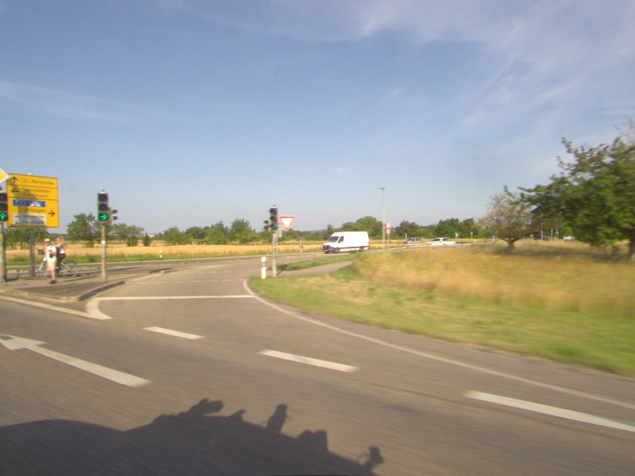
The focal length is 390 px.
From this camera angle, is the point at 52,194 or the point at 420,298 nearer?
the point at 420,298

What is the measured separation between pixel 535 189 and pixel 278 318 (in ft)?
65.4

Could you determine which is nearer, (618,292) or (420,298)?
(618,292)

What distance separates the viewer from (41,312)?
9134mm

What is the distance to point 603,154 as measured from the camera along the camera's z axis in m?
23.6

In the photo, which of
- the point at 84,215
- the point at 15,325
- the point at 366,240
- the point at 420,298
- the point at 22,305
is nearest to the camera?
the point at 15,325

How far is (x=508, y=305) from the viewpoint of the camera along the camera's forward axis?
11.3m

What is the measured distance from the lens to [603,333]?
7.81 metres

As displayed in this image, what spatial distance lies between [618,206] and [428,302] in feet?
47.5

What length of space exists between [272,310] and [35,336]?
4956 mm

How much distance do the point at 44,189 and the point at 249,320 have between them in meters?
14.8

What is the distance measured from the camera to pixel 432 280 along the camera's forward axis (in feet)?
48.4

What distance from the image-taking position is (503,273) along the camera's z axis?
17453mm

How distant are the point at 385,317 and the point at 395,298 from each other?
4383 millimetres

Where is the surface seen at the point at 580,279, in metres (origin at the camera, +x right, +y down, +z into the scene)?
(9.33, 1.44, 13.90)

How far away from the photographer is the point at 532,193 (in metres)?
23.1

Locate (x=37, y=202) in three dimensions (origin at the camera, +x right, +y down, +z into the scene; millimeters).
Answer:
(-12582, -1512, 17400)

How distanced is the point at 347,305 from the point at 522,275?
7.34 meters

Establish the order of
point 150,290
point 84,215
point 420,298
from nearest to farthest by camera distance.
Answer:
point 420,298 < point 150,290 < point 84,215

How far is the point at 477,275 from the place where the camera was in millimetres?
16060

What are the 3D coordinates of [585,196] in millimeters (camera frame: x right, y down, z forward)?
(13903, -2087, 20407)

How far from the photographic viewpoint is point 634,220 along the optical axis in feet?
67.6

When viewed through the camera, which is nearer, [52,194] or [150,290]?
[150,290]
